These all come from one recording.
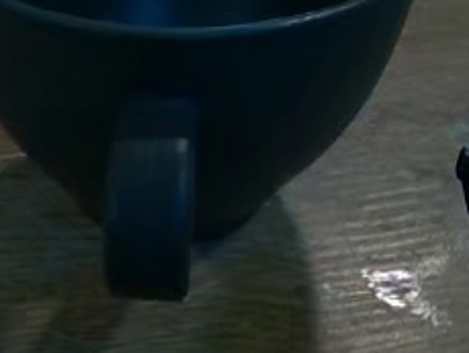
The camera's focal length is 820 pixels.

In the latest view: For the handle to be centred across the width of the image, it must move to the right.
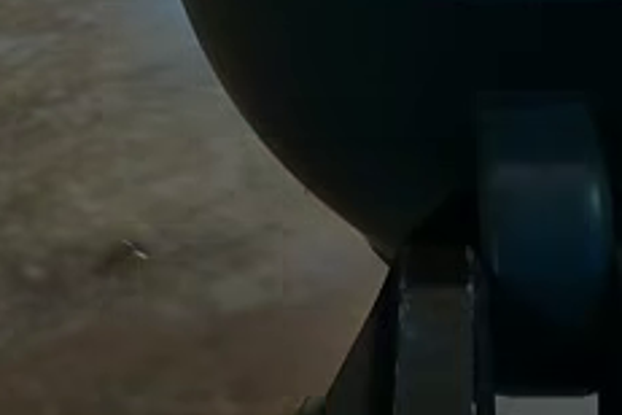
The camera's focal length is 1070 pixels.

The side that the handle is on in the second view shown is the right.
